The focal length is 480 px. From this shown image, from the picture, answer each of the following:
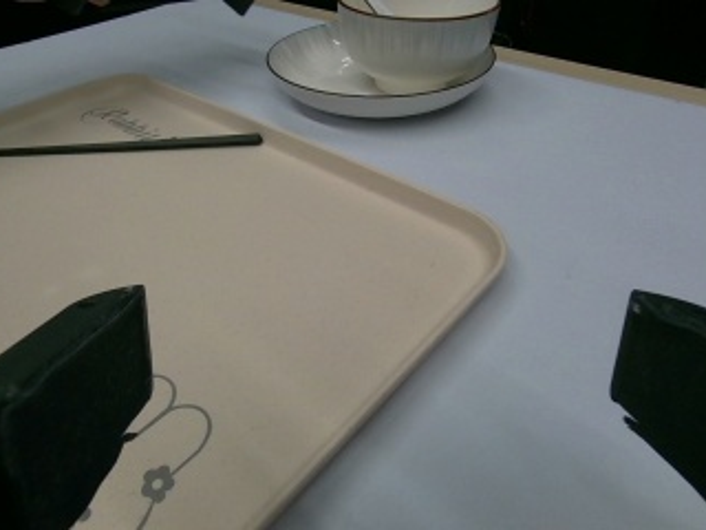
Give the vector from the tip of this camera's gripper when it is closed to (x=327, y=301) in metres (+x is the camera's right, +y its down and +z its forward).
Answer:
(-0.016, 0.008, 0.107)

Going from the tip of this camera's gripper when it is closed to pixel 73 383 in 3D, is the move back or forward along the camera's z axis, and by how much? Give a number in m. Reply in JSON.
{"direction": "back", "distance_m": 0.048}

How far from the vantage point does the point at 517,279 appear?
0.231 metres

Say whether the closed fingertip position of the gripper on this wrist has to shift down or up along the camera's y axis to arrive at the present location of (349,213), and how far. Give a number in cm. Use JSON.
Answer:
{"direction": "up", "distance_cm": 3.7}

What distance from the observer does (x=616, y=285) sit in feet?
0.743

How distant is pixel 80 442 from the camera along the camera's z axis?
67 mm

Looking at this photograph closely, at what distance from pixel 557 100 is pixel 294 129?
0.199 metres

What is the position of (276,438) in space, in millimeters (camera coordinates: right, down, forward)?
(-28, 63, 172)

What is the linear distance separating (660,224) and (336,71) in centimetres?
26.4

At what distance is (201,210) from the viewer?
0.271 metres

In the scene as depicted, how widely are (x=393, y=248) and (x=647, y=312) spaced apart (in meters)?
0.162

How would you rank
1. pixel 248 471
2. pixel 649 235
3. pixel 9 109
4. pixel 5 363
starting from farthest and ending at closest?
pixel 9 109 > pixel 649 235 > pixel 248 471 > pixel 5 363

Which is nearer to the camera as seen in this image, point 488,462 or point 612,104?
point 488,462

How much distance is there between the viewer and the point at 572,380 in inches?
7.45

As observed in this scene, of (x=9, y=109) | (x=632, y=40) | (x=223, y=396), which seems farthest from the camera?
(x=632, y=40)

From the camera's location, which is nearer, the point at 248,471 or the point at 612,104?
the point at 248,471

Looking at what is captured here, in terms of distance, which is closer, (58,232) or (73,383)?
(73,383)

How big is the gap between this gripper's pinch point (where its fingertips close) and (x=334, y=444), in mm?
70

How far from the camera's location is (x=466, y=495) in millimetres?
158

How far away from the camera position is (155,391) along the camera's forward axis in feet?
0.611

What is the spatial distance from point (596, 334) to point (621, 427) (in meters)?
0.043

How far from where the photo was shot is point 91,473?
7.0 cm

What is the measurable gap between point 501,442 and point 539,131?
235 mm

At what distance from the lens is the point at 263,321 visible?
21.2 centimetres

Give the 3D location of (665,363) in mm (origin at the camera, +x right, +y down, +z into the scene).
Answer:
(54, 17, 85)

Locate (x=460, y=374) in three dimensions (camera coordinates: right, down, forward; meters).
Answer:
(0.042, 0.043, 0.192)

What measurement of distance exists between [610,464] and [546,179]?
175 mm
